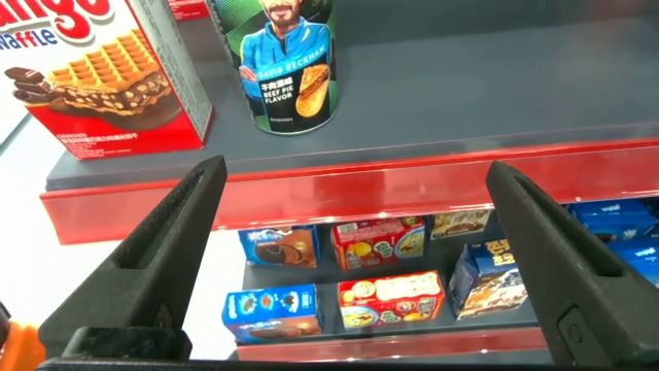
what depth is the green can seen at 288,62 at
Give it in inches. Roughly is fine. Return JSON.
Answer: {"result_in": 8}
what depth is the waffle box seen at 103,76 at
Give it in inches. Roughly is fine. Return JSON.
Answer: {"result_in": 7}
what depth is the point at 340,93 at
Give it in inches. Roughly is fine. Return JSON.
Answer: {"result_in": 10}
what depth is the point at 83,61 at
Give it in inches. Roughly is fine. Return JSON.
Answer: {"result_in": 7}
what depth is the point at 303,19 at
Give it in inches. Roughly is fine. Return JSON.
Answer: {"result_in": 7}
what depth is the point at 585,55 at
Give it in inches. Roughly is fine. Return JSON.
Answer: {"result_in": 10}
